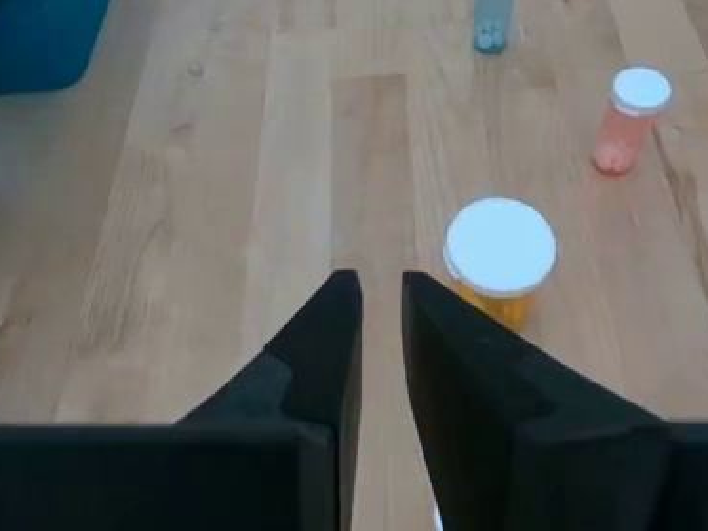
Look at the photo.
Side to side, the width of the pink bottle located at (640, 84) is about 2.3cm.
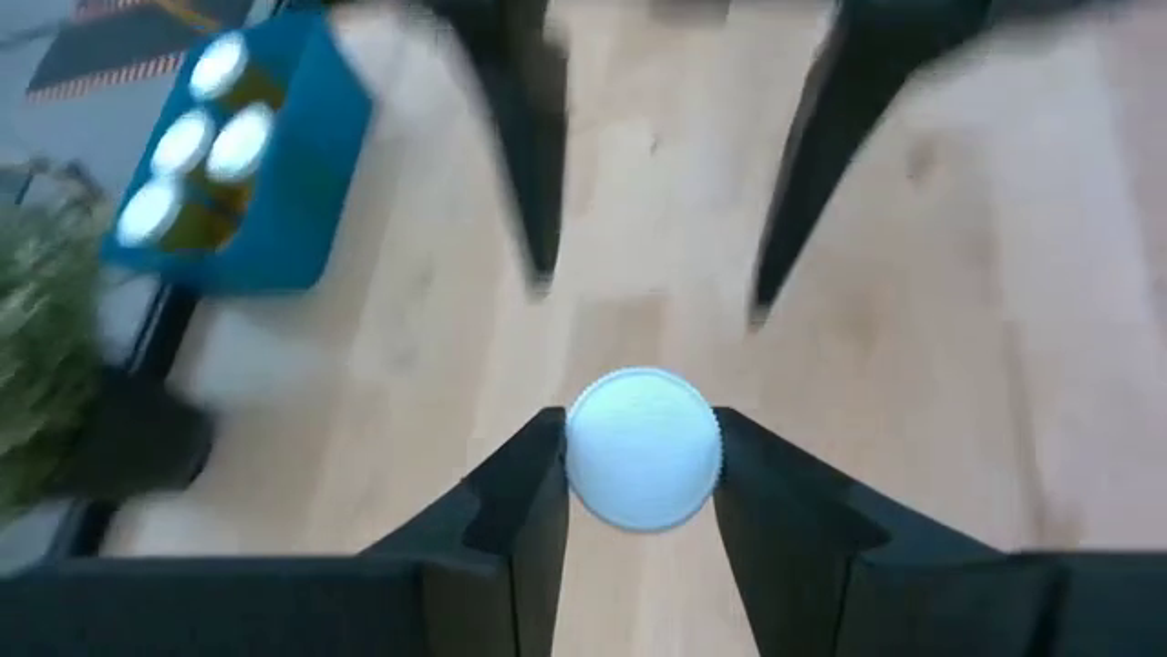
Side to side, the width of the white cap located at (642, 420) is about 2.4cm.
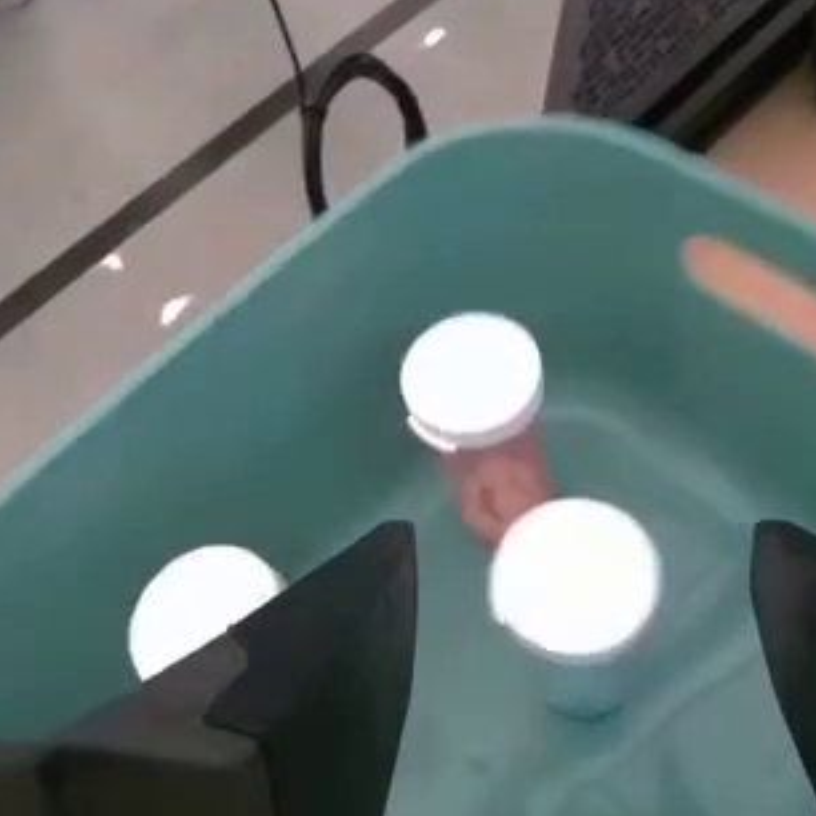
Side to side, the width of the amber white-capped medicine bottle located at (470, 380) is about 2.3cm.
